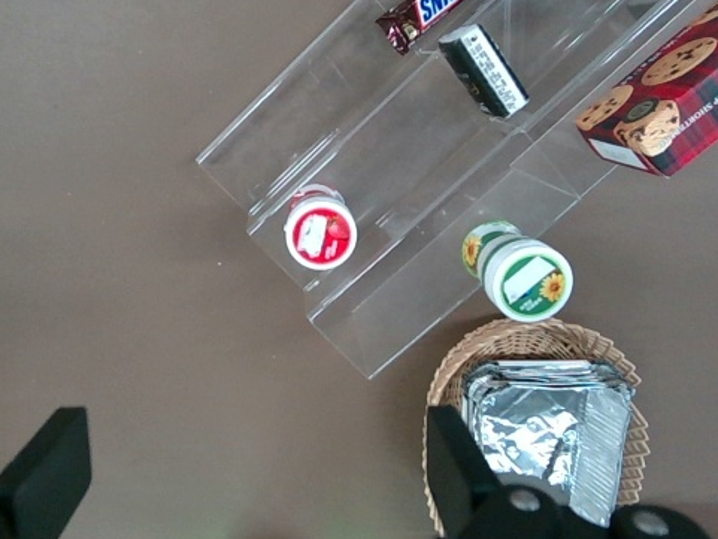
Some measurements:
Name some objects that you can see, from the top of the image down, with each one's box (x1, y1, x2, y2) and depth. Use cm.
1. small black box: [439, 25, 528, 118]; 40.0 cm
2. white round object: [285, 193, 357, 270]; 40.9 cm
3. white green jar: [463, 221, 573, 323]; 37.0 cm
4. wicker basket: [422, 320, 649, 536]; 61.5 cm
5. silver foil package: [463, 360, 634, 526]; 58.4 cm

